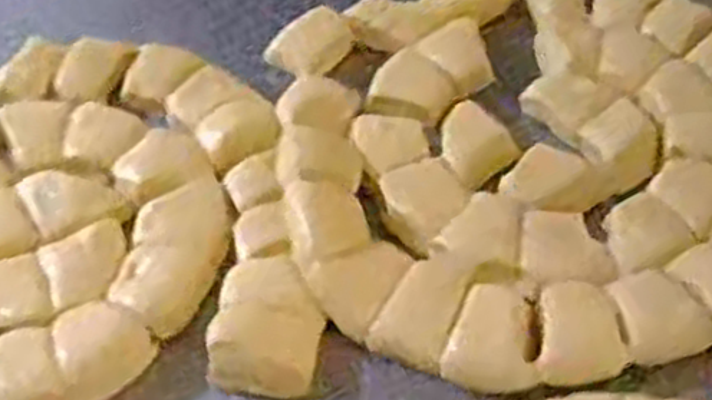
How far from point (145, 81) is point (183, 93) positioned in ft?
0.079

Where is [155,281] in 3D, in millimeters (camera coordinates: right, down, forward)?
(-102, 42, 545)

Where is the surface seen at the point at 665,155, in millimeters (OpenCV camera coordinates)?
(173, -25, 574)

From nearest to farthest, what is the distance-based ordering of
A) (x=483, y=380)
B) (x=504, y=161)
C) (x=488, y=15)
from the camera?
(x=483, y=380)
(x=504, y=161)
(x=488, y=15)

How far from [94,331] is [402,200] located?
17.2 cm

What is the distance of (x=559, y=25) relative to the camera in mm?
648

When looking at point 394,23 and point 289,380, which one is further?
point 394,23

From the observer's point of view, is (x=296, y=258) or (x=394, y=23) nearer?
(x=296, y=258)

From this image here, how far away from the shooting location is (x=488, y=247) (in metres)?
0.543

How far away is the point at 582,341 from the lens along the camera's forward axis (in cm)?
50.0

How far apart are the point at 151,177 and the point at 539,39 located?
0.250m

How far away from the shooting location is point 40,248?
570 mm

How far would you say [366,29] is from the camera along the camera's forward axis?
659 millimetres

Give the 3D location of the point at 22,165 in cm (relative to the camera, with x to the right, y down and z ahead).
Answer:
(-18.8, -2.0, 60.7)

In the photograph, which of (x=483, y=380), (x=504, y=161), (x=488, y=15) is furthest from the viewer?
(x=488, y=15)

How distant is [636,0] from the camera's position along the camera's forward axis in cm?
65.5

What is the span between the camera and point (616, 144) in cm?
58.0

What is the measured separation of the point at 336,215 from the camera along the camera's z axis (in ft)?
1.839

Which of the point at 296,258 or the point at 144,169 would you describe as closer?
the point at 296,258

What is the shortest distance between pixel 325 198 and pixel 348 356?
0.086 meters

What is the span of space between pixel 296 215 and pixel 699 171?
0.725ft

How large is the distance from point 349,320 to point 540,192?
0.128 meters

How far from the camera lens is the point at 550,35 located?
64.7 cm
